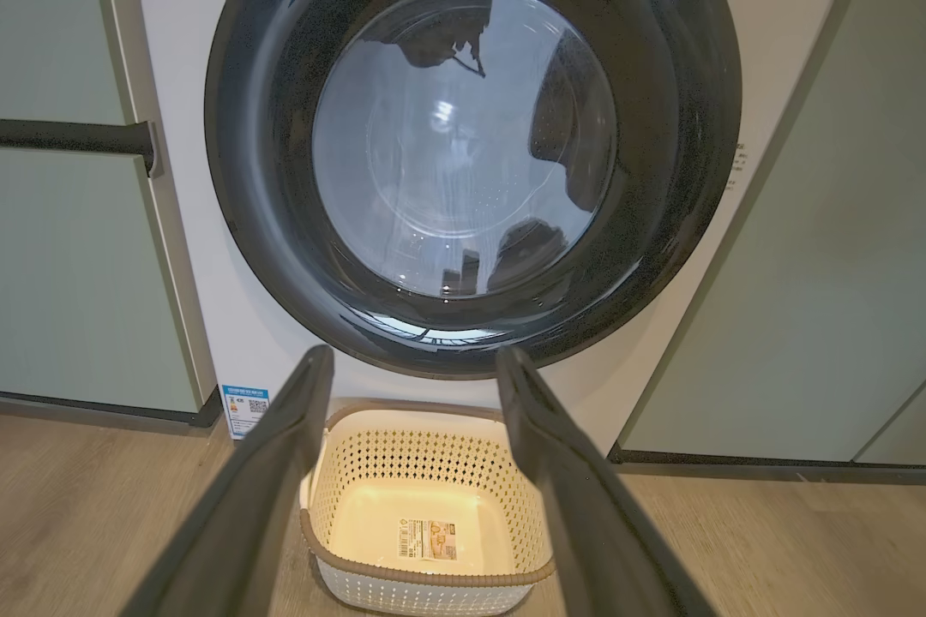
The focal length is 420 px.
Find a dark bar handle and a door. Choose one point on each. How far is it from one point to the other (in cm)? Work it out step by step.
Dark bar handle: pixel (8, 134), depth ≈ 41.1 cm
Door: pixel (255, 215), depth ≈ 41.8 cm
Offset across the image ≈ 27.6 cm
Depth offset = 41.8 - 41.1 = 0.7 cm
Total distance = √(offset across the image² + depth offset²) = √(27.6² + 0.7²) = 27.6 cm
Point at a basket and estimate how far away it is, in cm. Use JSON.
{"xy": [418, 591], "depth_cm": 41.9}
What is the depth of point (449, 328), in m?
0.491
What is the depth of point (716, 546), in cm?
60.2
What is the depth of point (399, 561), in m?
0.544
